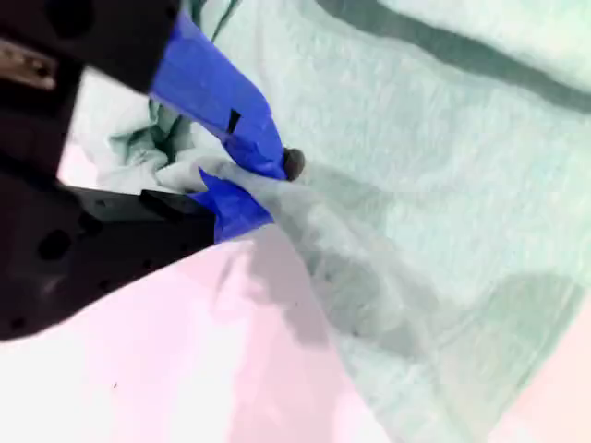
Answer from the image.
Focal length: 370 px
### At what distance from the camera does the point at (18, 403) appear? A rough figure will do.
26 cm

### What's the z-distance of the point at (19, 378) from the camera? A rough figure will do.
26 cm

